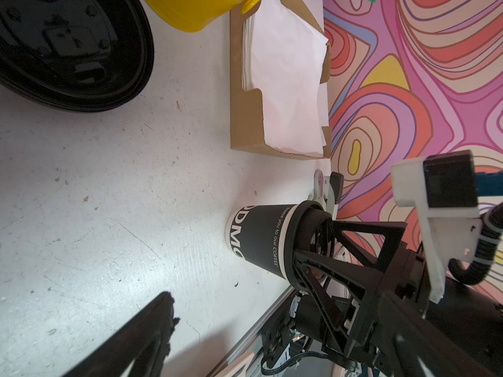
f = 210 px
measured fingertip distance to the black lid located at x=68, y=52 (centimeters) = 18.6
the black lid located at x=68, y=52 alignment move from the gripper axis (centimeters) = 13.0 to the left; 9.8 up
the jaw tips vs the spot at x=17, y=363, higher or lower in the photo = higher
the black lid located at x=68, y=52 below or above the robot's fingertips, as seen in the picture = above
